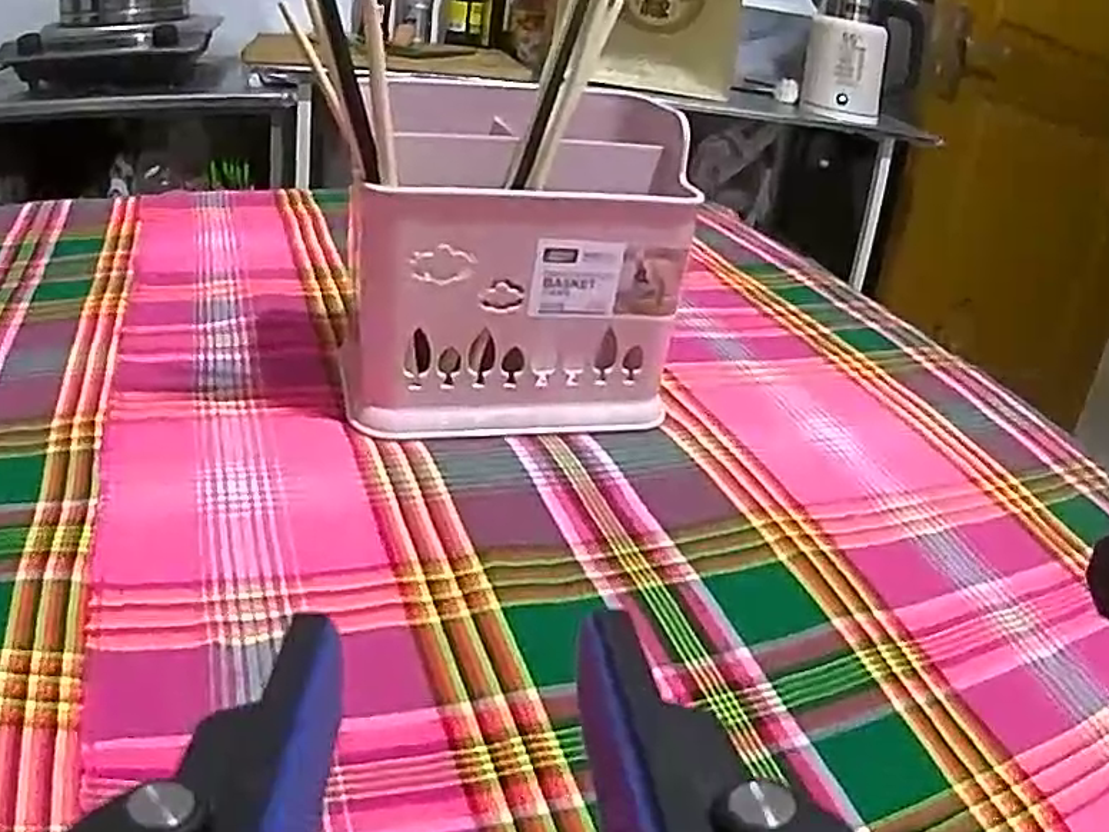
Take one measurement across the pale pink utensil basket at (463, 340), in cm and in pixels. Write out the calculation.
Physical span ≈ 14.2 cm
Edges: (350, 252), (682, 277)
Span in pixels = √((682 - 350)² + (277 - 252)²) = 333 px
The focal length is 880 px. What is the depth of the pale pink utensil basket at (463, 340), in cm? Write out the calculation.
Distance = focal length · physical span / span in pixels = 880 · 14.2 / 333 = 37.5 cm
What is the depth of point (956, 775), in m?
0.225
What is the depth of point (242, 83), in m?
1.245
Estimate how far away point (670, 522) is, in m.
0.336
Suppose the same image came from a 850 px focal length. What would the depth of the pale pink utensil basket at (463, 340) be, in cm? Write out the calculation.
Distance = focal length · physical span / span in pixels = 850 · 14.2 / 333 = 36.2 cm
